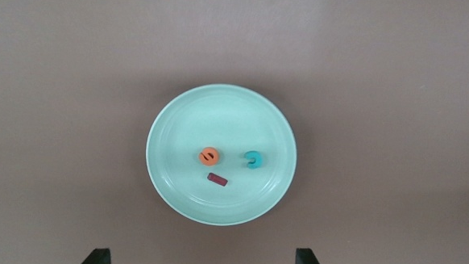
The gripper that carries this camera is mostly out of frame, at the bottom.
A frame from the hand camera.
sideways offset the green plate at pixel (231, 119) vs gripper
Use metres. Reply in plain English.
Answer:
Lining my fingers up with the green plate at pixel (231, 119) takes a sideways move of 0.020m right.
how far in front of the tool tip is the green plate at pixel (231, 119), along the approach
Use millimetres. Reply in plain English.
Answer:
Projected onto the approach axis, the distance from the fingertips to the green plate at pixel (231, 119) comes to 261mm.
